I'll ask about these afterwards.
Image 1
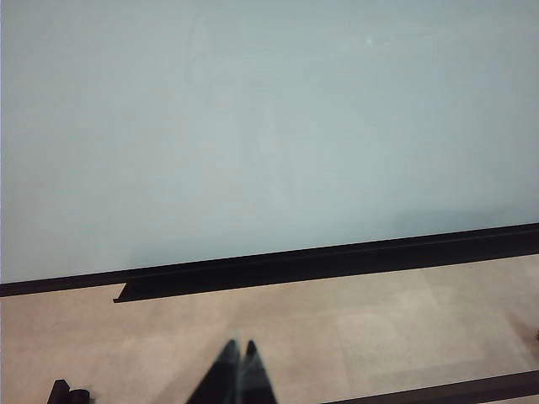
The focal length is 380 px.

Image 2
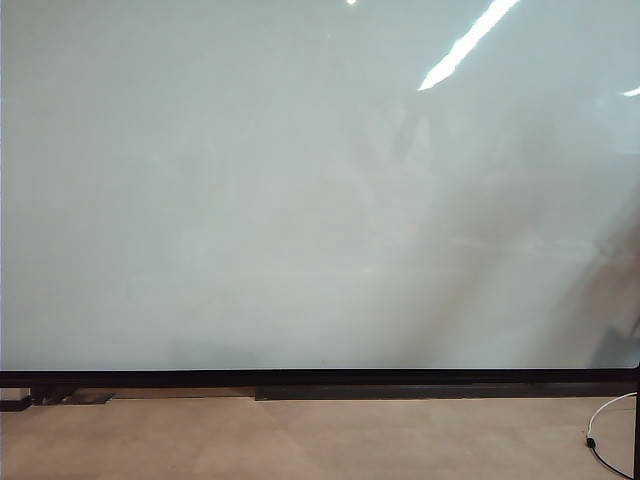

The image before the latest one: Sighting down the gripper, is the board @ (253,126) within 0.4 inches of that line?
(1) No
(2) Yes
1
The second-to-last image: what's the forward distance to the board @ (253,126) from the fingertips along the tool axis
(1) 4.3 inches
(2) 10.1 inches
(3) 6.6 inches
2
